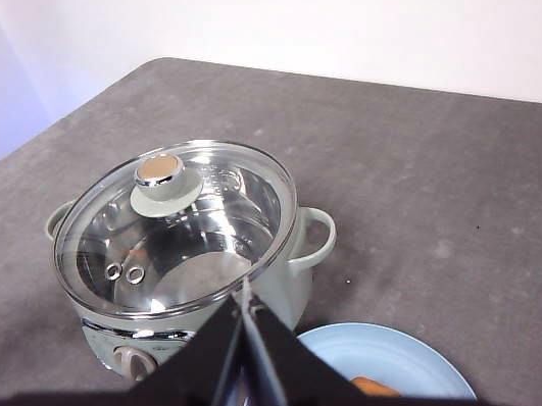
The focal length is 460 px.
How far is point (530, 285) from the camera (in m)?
0.47
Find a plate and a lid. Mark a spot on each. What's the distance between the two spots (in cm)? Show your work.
Plate: at (382, 354), depth ≈ 43.8 cm
Lid: at (193, 216), depth ≈ 53.8 cm
Difference across the image ≈ 23.1 cm
Depth difference = 53.8 - 43.8 = 10.0 cm
Distance = sqrt(difference across the image^2 + depth difference^2) = sqrt(23.1^2 + 10.0^2) = 25.2 cm
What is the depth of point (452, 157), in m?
0.63
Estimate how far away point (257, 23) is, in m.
0.89
